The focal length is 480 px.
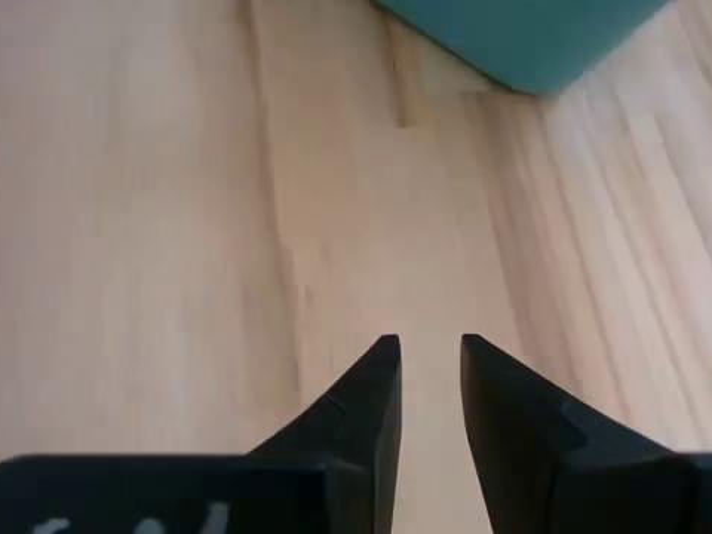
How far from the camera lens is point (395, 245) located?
0.245 metres

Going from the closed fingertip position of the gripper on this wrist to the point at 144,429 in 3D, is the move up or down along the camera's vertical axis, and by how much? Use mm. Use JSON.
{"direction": "down", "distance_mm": 46}

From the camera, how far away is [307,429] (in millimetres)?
65

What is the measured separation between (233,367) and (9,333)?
0.289 feet

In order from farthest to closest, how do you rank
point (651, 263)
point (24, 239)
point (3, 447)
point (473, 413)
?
1. point (651, 263)
2. point (24, 239)
3. point (3, 447)
4. point (473, 413)

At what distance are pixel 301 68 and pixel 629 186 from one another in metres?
0.209

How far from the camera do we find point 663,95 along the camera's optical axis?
0.319m

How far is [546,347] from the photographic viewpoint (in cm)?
24.1

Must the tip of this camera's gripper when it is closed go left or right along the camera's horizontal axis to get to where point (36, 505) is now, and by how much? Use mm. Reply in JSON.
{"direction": "left", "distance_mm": 42}

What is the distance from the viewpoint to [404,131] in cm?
26.9

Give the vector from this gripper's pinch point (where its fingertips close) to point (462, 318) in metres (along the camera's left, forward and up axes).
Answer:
(-0.035, 0.130, -0.007)

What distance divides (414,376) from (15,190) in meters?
0.196

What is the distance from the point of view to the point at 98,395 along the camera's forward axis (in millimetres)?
199

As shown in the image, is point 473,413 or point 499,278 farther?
point 499,278

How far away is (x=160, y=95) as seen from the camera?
0.818ft

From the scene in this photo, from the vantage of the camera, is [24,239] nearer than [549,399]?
No

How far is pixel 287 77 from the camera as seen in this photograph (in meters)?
0.267

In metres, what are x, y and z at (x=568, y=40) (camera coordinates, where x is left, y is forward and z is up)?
(-0.110, 0.240, 0.116)

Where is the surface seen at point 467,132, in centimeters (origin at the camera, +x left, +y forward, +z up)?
(-6.6, 27.7, 7.8)

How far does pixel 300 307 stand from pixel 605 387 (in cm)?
16.1

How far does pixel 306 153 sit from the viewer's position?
25.3 cm

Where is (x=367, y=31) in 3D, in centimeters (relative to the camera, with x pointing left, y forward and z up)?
(-0.7, 28.8, 14.1)

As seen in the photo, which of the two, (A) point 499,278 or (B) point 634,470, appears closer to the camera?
(B) point 634,470

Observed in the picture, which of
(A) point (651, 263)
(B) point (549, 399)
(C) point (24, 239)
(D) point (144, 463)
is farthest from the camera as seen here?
(A) point (651, 263)

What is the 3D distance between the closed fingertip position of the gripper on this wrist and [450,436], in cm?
12.7

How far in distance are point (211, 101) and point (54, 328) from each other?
130 mm
